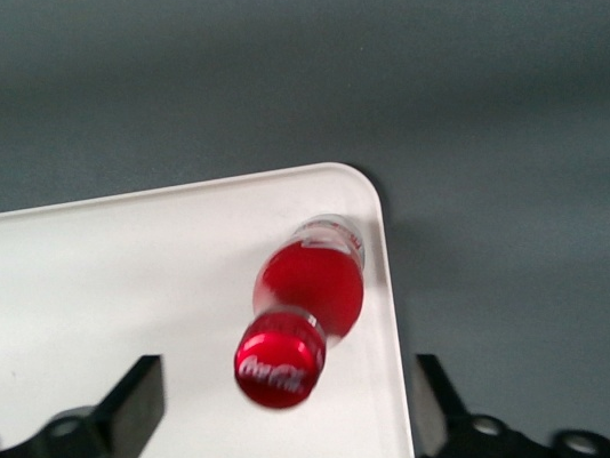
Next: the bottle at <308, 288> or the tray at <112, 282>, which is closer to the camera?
The bottle, I think.
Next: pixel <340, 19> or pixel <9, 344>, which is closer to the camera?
Pixel <340, 19>, I think.
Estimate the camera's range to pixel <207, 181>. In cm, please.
Roughly 31.2 cm from the viewpoint.
